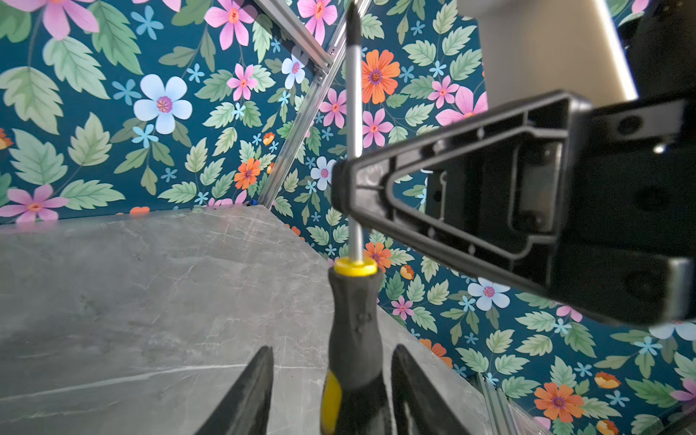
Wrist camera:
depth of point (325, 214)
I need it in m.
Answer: Around 0.702 meters.
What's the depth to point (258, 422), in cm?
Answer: It's 5.8 centimeters away.
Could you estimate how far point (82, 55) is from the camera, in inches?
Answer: Roughly 11.4 inches from the viewpoint.
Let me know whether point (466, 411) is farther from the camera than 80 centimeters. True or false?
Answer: false
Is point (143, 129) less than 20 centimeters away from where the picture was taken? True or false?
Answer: false
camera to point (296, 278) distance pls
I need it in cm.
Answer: Roughly 52.2 centimeters from the viewpoint.
